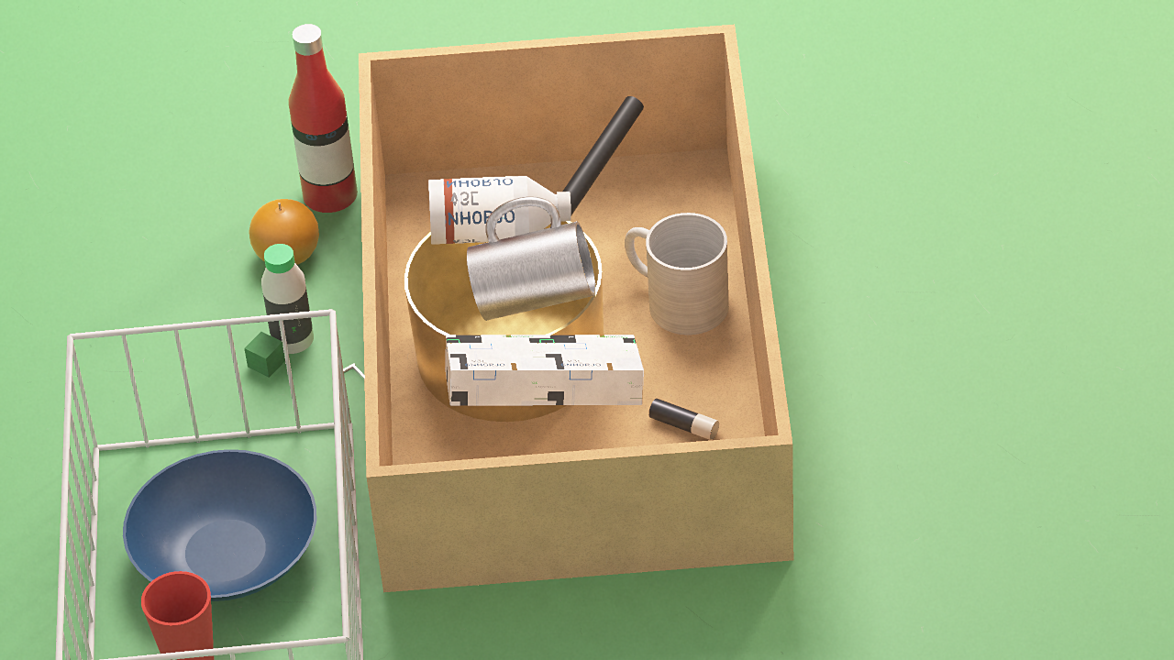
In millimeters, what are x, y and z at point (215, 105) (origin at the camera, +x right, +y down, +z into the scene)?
(-418, -252, 3730)

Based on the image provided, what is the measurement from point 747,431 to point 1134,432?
15.19 inches

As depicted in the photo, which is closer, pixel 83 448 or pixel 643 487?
pixel 643 487

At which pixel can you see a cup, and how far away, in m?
(179, 613), 3.161 m

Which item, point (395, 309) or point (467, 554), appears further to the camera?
point (395, 309)

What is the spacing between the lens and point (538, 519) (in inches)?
124.58

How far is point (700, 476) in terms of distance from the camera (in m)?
3.134

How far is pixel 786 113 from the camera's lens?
367.5 centimetres

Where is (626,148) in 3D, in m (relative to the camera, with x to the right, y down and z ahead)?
(0.044, -0.199, 3.627)

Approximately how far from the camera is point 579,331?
3.324 metres

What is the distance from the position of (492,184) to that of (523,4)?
0.521 metres

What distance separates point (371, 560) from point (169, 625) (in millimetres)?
251

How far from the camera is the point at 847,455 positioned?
3.322m

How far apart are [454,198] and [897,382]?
1.603 ft

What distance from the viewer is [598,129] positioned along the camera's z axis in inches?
141.93

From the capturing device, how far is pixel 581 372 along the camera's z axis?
3.207m

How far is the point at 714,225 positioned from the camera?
3424mm

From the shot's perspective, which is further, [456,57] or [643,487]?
[456,57]

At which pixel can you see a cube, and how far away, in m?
(264, 354), 3.420 m
